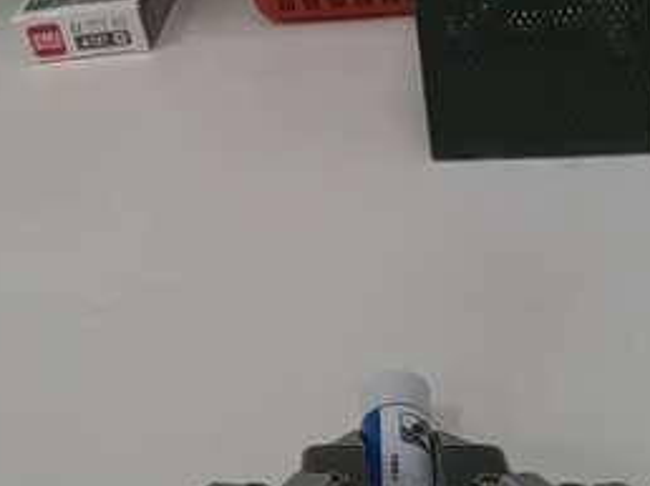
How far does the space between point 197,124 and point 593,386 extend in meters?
0.190

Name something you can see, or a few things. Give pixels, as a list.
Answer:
- blue-and-white pen [394, 439]

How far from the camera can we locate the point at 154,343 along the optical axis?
0.910ft

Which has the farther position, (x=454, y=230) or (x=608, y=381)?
(x=454, y=230)

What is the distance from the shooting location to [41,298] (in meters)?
0.302

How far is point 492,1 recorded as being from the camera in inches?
11.24

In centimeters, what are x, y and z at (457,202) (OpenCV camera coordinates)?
(4.1, -1.3, 30.6)

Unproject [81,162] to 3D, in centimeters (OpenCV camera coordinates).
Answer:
(-8.9, -3.0, 36.3)

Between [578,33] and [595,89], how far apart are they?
19 millimetres

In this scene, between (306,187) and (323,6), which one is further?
(323,6)

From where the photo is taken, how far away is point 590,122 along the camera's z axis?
0.305 meters

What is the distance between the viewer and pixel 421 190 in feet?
1.029

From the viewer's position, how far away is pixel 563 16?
28.5 centimetres

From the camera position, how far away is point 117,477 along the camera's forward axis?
0.242 meters

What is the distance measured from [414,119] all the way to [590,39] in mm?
78

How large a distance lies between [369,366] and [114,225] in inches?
4.47

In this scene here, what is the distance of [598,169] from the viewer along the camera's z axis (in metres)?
0.306

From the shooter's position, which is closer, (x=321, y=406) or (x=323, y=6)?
(x=321, y=406)
